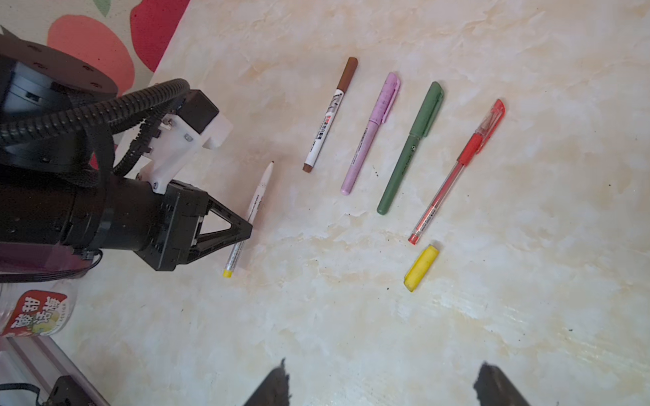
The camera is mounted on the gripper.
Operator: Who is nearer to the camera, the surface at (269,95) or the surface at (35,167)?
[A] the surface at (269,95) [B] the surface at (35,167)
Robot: B
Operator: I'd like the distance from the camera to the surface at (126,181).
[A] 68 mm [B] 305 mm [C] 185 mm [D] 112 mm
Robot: B
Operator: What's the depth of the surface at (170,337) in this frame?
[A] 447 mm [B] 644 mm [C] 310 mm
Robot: A
